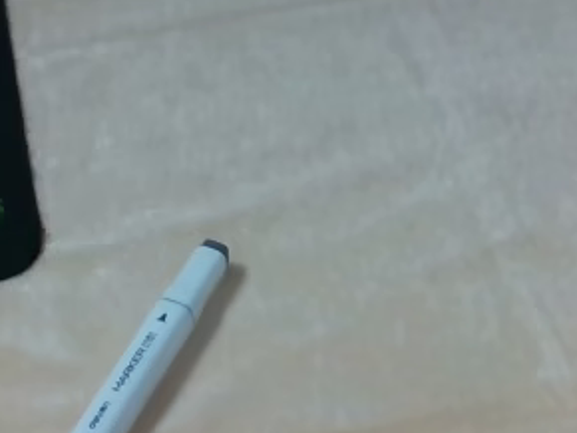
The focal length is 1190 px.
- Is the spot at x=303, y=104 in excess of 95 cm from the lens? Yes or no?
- No
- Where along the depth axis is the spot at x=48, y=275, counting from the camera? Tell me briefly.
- Somewhere near 48.6 cm.
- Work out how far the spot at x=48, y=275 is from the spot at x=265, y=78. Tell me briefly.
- About 14.6 cm.
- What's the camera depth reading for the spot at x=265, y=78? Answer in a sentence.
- Its depth is about 56.4 cm.
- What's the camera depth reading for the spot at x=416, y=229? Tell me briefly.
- About 49.3 cm from the camera.
